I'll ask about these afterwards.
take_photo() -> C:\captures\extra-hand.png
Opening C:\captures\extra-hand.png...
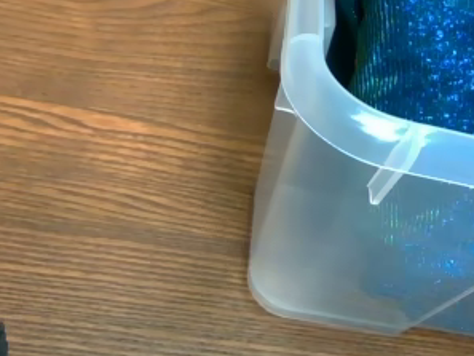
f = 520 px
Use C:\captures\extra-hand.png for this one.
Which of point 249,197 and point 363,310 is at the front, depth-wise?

point 363,310

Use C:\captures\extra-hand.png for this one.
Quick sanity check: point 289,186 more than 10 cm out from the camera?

yes

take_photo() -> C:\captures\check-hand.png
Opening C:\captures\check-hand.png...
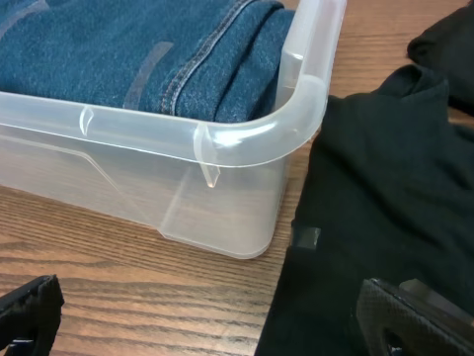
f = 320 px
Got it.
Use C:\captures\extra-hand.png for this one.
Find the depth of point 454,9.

roughly 18.9 cm

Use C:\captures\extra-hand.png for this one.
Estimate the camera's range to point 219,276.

roughly 23.8 cm

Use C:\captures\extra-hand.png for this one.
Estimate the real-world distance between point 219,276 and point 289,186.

roughly 9.1 cm

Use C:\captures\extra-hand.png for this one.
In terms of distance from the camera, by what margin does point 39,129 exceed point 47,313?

roughly 5.7 cm

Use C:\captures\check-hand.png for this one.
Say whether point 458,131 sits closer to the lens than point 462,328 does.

no

